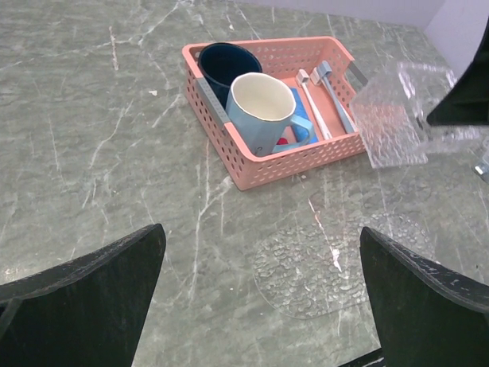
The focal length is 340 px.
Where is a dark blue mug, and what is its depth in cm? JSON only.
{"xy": [227, 61], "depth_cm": 50.5}
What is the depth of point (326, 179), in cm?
54.0
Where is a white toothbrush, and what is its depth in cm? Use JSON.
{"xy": [302, 77], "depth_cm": 62.5}
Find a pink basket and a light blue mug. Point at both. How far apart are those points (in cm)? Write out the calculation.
Pink basket: at (286, 55), depth ≈ 58.5 cm
Light blue mug: at (260, 103), depth ≈ 45.0 cm
Offset in the image plane ≈ 12.4 cm
Depth offset = 58.5 − 45.0 = 13.5 cm
Straight-line distance = √(offset in the image plane² + depth offset²) = √(12.4² + 13.5²) = 18.3 cm
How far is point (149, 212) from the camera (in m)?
0.413
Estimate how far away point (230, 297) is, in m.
0.392
